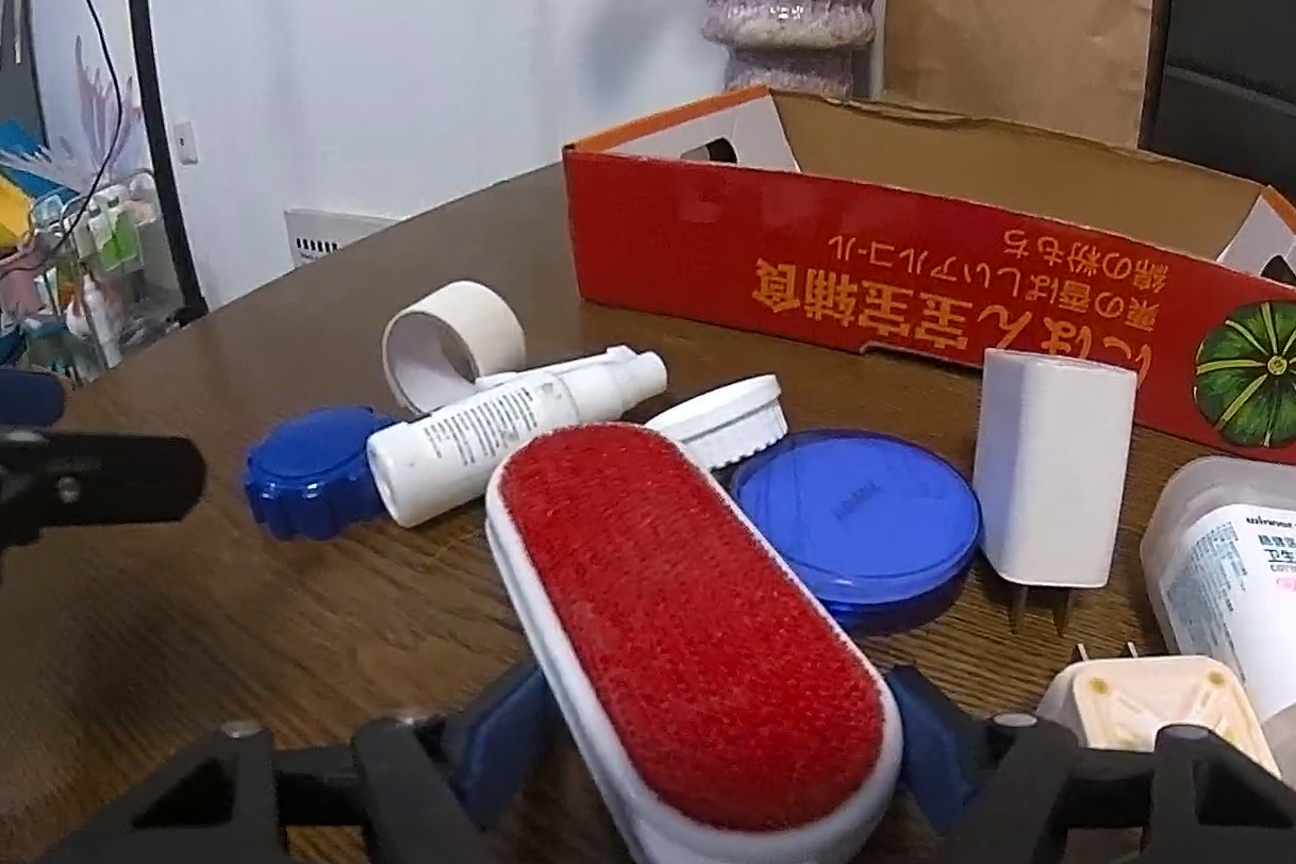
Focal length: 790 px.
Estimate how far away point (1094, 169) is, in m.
0.408
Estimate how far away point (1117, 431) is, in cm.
16.3
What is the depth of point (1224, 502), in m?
0.158
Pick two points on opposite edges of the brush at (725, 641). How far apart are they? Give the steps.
Physical span ≈ 4.8 cm
Opposite edges: (567, 721), (813, 598)
Span in the image = √((813 − 567)² + (721 − 598)²) = 275 px
